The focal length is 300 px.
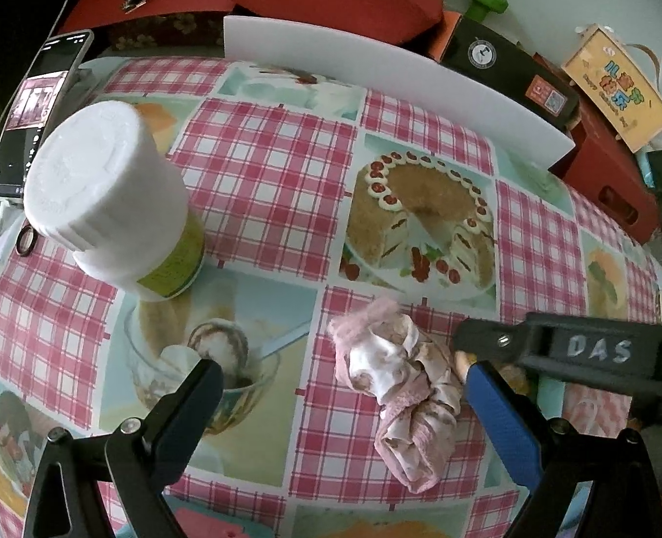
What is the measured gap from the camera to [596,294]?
21.6 cm

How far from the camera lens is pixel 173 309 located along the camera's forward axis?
0.495ft

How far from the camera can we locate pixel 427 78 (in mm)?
236

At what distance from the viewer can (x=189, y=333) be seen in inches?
5.87

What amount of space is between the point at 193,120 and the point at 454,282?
218mm

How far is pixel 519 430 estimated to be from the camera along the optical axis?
0.211ft

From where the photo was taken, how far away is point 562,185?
0.825ft

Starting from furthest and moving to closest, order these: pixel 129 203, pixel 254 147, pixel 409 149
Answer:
pixel 409 149 → pixel 254 147 → pixel 129 203

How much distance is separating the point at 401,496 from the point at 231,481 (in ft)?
0.317

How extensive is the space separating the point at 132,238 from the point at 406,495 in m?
0.187

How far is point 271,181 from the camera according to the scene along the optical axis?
0.184 meters

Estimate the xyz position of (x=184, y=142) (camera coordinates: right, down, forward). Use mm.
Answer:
(-103, -89, 180)

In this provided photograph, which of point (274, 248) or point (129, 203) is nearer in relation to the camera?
point (129, 203)

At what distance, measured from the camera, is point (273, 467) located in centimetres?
13.1

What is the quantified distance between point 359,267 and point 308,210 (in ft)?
0.155

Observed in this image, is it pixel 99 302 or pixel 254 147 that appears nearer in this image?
pixel 99 302

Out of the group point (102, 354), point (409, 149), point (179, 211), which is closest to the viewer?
point (179, 211)

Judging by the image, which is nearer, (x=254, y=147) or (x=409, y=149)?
(x=254, y=147)

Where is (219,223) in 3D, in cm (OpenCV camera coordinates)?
(-6.7, -2.8, 17.1)

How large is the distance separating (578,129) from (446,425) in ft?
1.360

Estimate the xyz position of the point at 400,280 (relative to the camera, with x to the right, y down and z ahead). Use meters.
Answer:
(0.042, 0.007, 0.179)

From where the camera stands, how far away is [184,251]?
0.119m

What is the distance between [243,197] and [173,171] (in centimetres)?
7.7
